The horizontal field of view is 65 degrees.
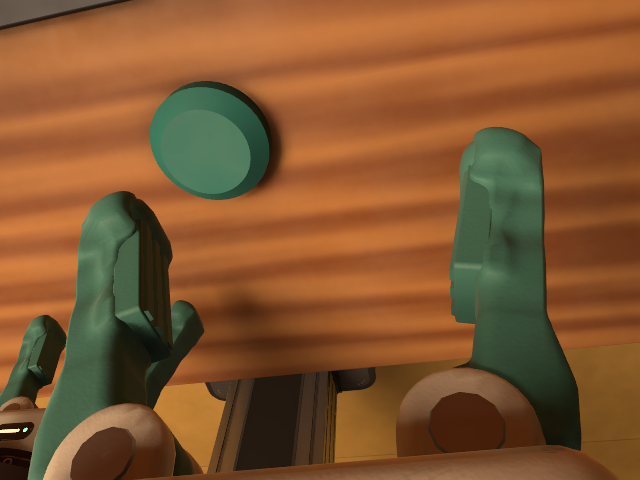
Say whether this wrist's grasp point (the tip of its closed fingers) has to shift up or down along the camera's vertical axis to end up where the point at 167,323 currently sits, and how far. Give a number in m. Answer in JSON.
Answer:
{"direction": "down", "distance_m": 0.028}

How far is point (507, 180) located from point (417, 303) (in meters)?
0.220

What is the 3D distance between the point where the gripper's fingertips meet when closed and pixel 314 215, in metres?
0.157

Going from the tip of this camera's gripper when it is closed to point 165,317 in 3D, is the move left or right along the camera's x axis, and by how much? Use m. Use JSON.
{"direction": "left", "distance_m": 0.029}

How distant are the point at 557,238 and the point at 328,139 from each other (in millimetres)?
140

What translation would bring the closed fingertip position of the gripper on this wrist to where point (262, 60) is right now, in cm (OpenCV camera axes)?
(-2.3, -7.3, 11.1)

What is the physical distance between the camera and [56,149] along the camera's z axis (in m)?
0.266

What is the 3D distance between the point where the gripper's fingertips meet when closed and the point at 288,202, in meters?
0.154

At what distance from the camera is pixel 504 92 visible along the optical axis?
0.235 metres

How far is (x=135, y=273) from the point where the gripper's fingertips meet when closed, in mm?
44

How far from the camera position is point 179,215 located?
28.4cm

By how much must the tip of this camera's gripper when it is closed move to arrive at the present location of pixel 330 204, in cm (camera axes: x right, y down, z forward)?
(0.9, -0.9, 15.2)

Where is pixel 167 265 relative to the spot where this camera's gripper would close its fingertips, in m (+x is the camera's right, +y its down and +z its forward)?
(-0.034, 0.017, 0.000)

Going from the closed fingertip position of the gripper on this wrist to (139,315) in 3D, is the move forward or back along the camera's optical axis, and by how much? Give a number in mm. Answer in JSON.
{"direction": "back", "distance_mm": 28}

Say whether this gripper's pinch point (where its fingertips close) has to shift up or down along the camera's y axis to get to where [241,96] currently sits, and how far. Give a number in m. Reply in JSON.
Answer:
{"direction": "up", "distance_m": 0.058}

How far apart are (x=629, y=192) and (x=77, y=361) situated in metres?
0.271

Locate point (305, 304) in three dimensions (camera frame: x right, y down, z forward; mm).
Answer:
(-9, 41, 316)

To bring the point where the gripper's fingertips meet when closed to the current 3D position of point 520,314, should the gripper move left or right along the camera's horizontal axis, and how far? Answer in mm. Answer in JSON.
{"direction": "right", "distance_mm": 34}

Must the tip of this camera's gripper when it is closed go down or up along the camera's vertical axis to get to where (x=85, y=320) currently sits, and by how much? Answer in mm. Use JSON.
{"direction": "down", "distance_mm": 26}

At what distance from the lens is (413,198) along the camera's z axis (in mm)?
269
